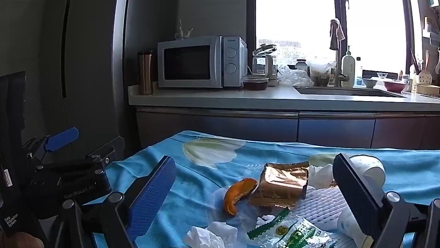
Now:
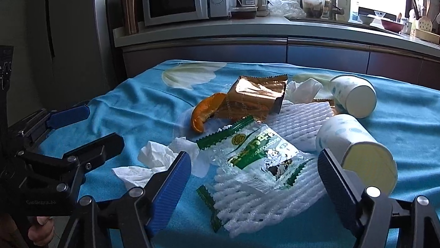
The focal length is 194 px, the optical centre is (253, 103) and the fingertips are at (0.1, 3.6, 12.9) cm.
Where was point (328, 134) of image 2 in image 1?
[350, 220]
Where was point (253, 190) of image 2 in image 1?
out of view
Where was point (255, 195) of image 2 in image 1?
out of view
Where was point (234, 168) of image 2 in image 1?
out of view
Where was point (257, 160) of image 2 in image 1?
[301, 247]
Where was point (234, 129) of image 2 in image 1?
[275, 220]
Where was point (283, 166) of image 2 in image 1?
out of view
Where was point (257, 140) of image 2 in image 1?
[299, 231]
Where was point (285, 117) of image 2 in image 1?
[309, 202]
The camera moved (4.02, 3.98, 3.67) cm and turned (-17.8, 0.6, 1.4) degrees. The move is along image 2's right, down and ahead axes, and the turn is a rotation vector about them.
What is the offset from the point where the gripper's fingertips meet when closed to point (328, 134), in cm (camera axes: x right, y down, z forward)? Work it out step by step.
Match in image 1: (350, 220)
Lens distortion: too large to triangulate
Depth ≈ 15.5 cm
Right of the camera ≈ 6.4 cm
Down from the camera ≈ 2.6 cm
Offset = (right, down, depth) - fingertips = (6.4, 2.6, 15.5) - (0.1, 3.6, 12.9) = (6.3, -1.0, 2.6) cm
Between the fingers? no
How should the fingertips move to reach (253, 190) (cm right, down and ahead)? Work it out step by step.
Match in image 1: out of view, so can't triangulate
Depth ≈ 11.8 cm
Right of the camera ≈ 0.0 cm
Down from the camera ≈ 5.6 cm
Offset = (right, down, depth) - fingertips = (0.0, 5.6, 11.8) - (0.1, 3.6, 12.9) = (-0.1, 2.0, -1.1) cm
Between the fingers? maybe
